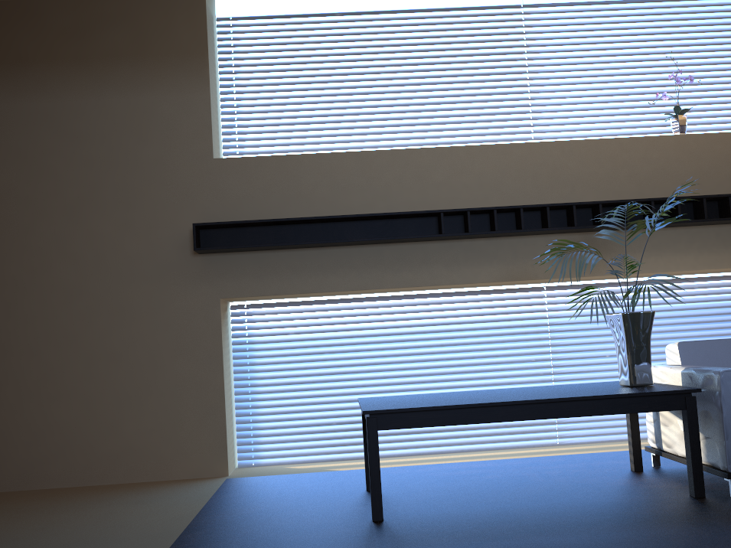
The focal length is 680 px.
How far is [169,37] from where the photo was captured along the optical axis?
561 cm

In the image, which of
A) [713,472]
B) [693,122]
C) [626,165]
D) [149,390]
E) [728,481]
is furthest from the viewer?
[693,122]

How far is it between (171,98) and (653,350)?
4.58 metres

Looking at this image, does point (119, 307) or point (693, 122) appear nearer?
point (119, 307)

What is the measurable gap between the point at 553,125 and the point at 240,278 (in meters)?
3.04

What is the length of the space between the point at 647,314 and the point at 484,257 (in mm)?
1621

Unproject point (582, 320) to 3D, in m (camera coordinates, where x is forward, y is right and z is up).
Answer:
(5.87, 1.88, -0.40)

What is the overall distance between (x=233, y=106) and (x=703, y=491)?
4.59 metres

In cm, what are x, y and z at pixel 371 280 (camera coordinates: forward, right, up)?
(547, 5, -5)

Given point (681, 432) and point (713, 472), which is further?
point (681, 432)

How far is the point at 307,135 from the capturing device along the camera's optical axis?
593cm

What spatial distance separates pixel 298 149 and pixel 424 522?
3465mm

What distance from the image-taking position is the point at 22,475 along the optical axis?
5198 mm

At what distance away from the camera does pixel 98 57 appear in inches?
219

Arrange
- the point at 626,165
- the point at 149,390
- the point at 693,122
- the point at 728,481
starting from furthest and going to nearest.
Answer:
1. the point at 693,122
2. the point at 626,165
3. the point at 149,390
4. the point at 728,481

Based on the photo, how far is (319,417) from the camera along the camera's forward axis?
223 inches

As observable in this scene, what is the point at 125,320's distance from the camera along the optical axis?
5353mm

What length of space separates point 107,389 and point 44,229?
54.1 inches

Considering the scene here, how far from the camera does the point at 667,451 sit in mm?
4387

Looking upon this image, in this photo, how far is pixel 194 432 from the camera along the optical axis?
208 inches

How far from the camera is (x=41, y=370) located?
529 centimetres

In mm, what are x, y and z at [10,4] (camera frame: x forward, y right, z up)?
(5580, -2890, 2194)
